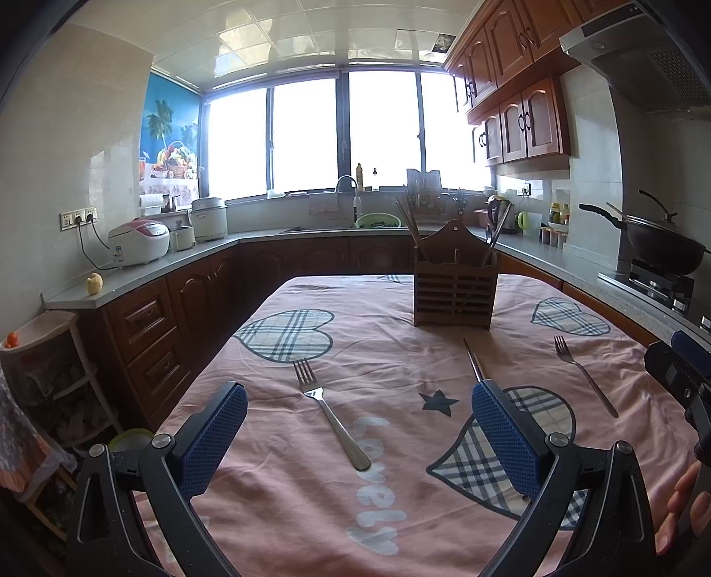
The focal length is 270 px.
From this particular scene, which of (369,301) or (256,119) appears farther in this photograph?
(256,119)

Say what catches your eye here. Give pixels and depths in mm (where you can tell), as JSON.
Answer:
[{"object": "brown wooden utensil holder", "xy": [454, 286], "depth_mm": 478}, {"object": "wok", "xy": [662, 241]}, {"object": "rice cooker", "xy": [139, 241], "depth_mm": 947}, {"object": "steel fork", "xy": [331, 415], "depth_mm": 296}, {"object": "table", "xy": [311, 510], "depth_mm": 180}]

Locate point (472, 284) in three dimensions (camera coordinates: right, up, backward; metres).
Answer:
(0.207, 0.037, -0.468)

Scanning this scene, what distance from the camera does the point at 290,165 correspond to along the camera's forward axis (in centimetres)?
205.4

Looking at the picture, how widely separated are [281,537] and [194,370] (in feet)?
4.145

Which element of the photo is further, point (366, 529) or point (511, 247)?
point (511, 247)

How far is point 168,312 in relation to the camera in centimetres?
98.5

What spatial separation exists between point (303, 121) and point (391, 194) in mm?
975

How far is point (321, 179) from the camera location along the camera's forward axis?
2097 mm

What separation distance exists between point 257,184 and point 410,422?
2.352 meters

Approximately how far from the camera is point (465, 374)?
0.360 metres

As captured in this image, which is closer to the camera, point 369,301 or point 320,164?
point 369,301

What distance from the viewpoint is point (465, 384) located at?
340 millimetres

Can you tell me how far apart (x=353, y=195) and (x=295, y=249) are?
2.448ft

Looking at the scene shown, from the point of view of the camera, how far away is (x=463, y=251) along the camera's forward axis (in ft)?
1.645

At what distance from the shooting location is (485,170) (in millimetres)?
2054

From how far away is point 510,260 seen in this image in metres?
1.151

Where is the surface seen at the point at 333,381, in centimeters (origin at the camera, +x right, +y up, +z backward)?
(-3.0, -10.1, -35.8)
